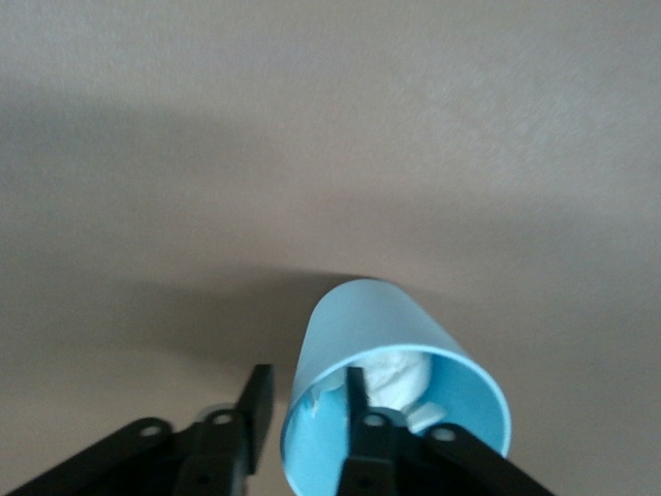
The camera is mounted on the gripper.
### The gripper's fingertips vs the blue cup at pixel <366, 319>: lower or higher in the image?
lower

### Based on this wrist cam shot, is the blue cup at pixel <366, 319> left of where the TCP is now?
no

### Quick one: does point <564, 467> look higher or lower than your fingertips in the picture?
lower

